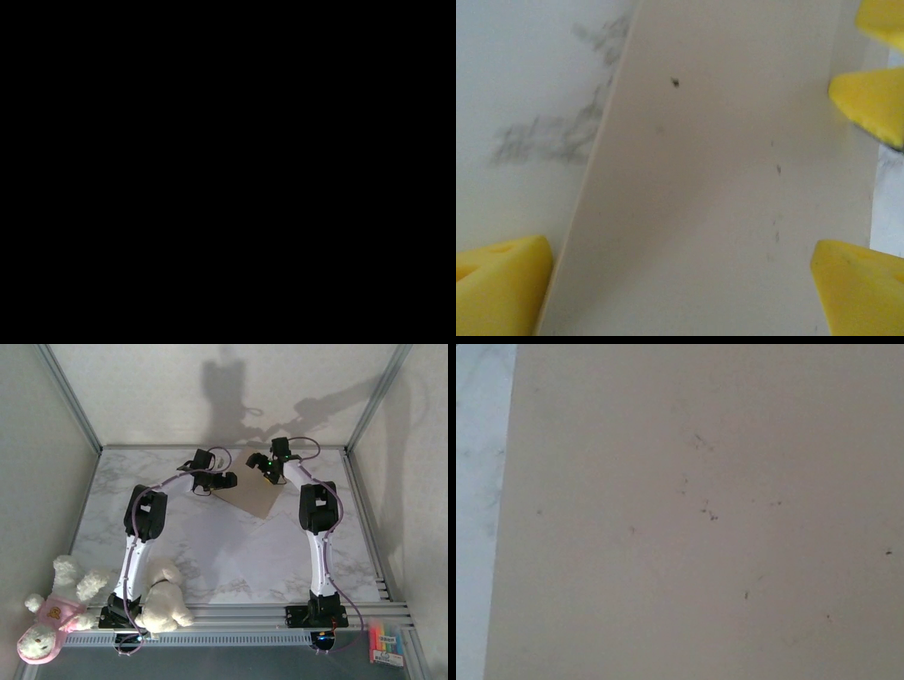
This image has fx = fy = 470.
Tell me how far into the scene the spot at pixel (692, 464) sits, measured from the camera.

roughly 123mm

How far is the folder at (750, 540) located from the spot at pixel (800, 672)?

roughly 34mm

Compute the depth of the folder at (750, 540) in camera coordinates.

roughly 115mm

